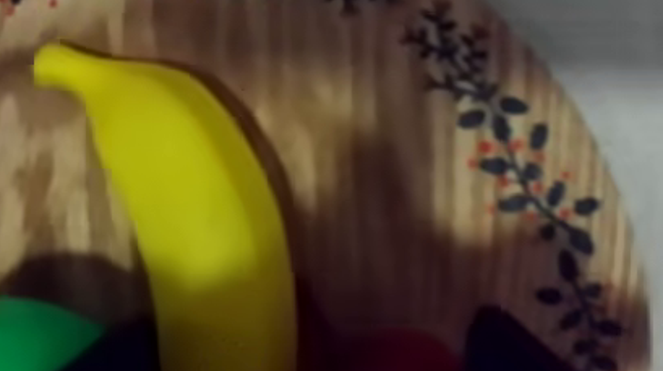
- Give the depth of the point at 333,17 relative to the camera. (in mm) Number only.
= 159
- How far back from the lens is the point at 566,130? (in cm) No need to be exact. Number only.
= 16
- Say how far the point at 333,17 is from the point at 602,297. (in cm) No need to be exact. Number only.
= 10
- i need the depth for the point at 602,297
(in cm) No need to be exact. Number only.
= 16
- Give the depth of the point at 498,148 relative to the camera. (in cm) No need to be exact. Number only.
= 16
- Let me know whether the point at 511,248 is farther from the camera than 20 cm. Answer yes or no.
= no
